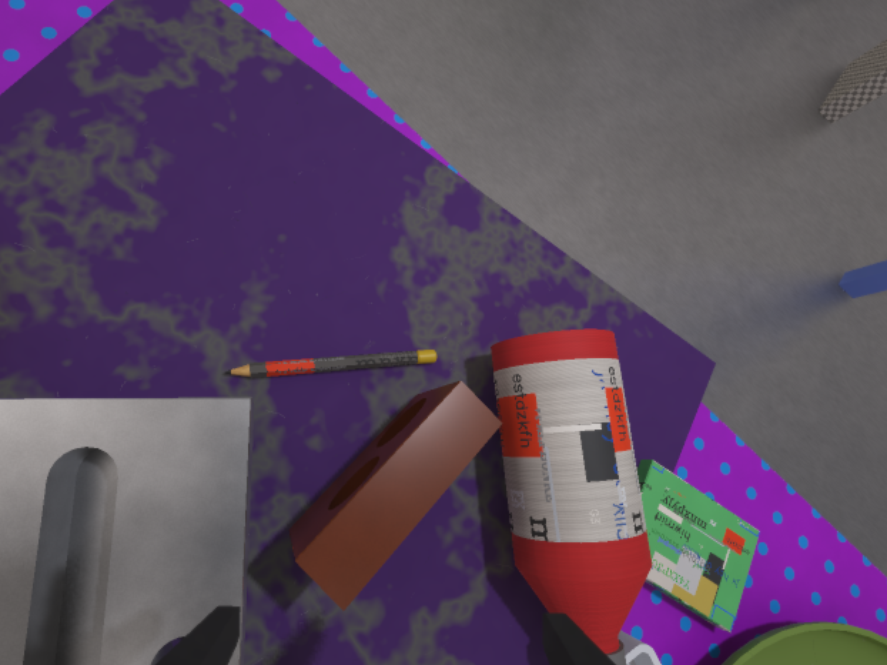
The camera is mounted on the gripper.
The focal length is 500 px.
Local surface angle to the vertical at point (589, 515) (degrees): 70
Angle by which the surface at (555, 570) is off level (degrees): 52
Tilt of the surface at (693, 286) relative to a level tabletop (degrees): 0
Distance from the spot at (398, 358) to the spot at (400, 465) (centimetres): 8.7
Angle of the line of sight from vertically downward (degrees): 23
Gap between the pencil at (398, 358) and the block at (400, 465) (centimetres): 1.7
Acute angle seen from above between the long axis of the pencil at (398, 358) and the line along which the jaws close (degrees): 8
